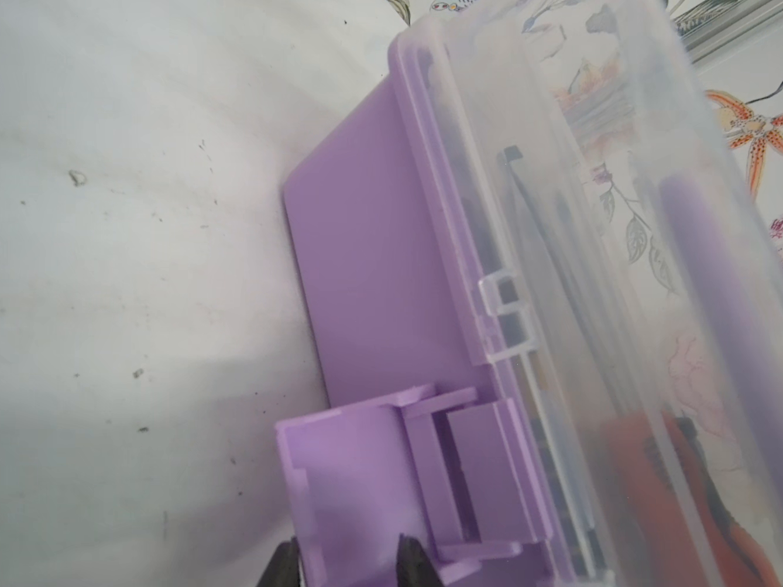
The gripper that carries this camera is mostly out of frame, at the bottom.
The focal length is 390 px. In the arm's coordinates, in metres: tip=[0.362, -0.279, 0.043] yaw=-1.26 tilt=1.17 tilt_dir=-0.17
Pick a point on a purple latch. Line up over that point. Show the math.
Purple latch: pixel (342, 484)
Spot straight below the gripper: (340, 567)
Error right in the picture ≈ -0.001 m
Error up in the picture ≈ 0.018 m
Picture right, in the arm's axes = (cos(yaw), sin(yaw)) = (cos(-1.26), sin(-1.26)) = (0.306, -0.952)
Picture up, in the arm's axes = (-sin(yaw), cos(yaw)) = (0.952, 0.306)
Move = error right × picture right + error up × picture up = -0.001 × (0.306, -0.952) + 0.018 × (0.952, 0.306) = (0.017, 0.006) m
Goal = tip + move = (0.362, -0.279) + (0.017, 0.006) = (0.379, -0.273) m
Length of the move = √(0.017² + 0.006²) = 0.018 m
Lined up before moving (within 0.02 m)? 0.018 < 0.02, so yes
